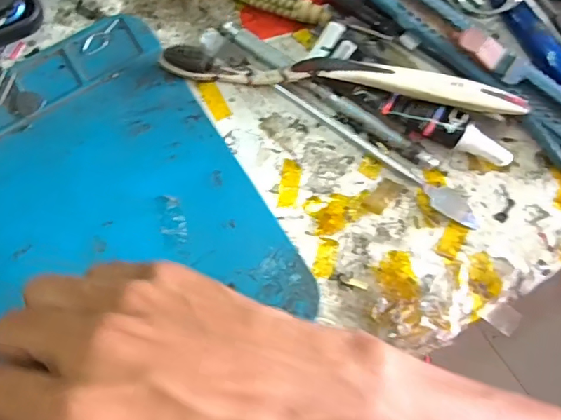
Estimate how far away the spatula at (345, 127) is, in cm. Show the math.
Opposite edges: (205, 31), (476, 219)
True span ≈ 17.0 cm
Span in the image = √((476 - 205)² + (219 - 31)²) = 330 px
Focal length ≈ 510 px
Distance from the camera = focal length · true span / span in the image = 510 · 17.0 / 330 = 26.3 cm
